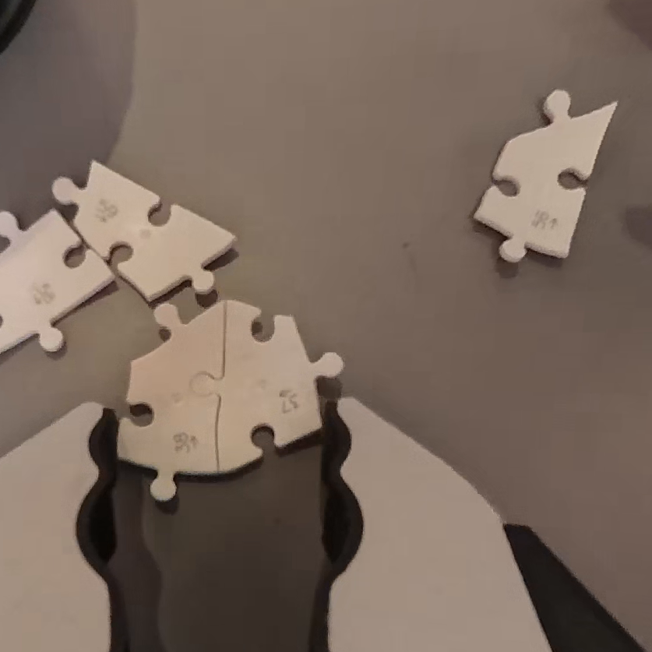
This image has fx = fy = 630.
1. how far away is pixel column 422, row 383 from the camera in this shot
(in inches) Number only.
6.0
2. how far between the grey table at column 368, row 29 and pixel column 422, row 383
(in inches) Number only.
3.7
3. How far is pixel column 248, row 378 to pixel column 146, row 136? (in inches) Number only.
2.7
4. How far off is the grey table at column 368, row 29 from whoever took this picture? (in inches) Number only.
7.2
